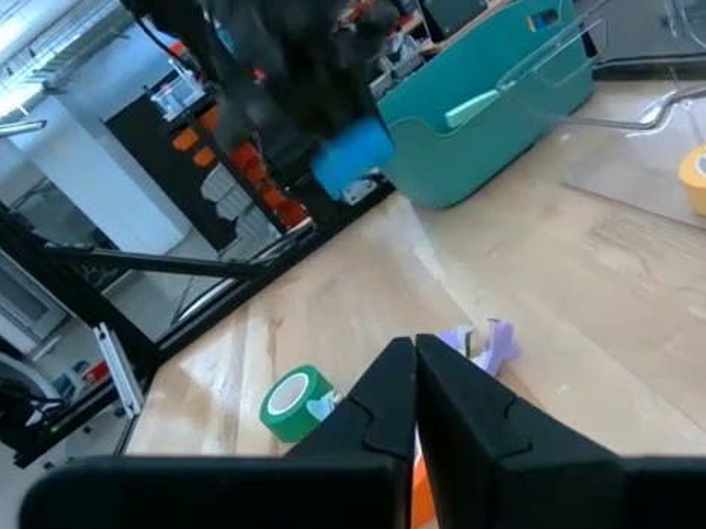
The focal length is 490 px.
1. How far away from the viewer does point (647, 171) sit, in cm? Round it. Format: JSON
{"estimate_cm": 38}
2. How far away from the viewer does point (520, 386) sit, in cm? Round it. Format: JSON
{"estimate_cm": 30}
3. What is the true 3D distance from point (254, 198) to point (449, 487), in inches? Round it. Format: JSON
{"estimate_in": 111}
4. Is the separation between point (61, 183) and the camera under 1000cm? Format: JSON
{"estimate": true}
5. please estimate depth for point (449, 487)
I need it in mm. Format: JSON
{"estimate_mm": 76}
